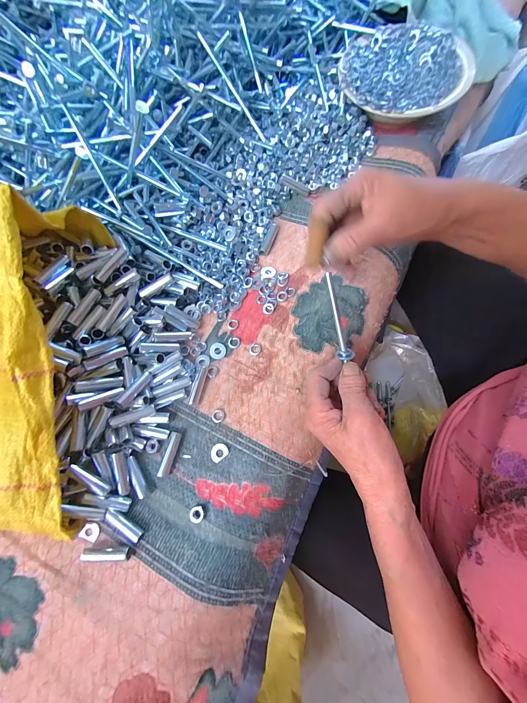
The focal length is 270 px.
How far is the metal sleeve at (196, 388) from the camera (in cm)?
30.1
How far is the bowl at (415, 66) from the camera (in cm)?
38.8
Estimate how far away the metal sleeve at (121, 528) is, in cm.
25.6
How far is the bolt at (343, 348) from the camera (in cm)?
25.4
